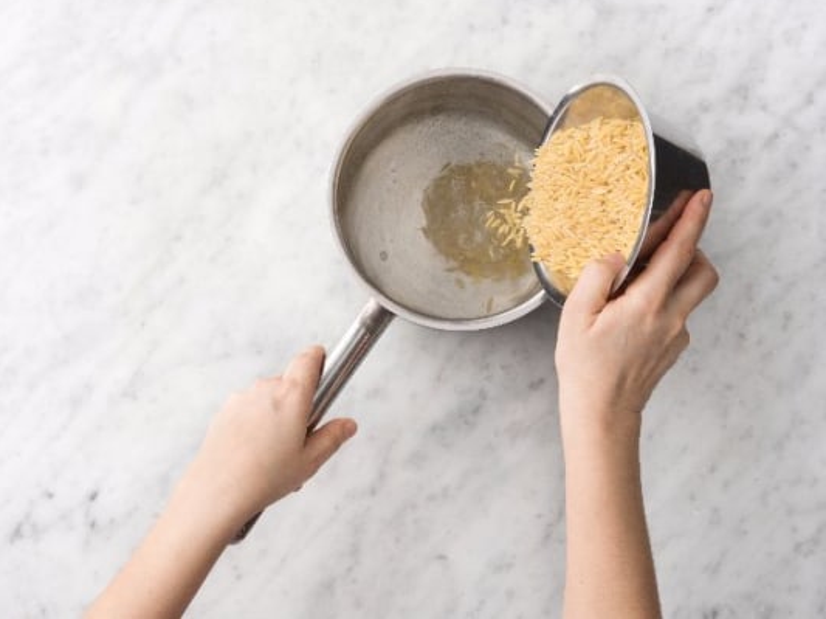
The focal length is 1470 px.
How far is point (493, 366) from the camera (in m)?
0.99
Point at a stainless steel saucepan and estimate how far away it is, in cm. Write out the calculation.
Location: (397, 210)
Edges: (234, 540), (471, 70)
Size in the image = √((471 - 234)² + (540 - 70)²) = 526 px
True size ≈ 35.0 cm
Distance = focal length · true size / size in the image = 1470 · 35.0 / 526 = 97.8 cm
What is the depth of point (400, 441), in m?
0.98
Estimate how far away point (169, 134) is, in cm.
101.4
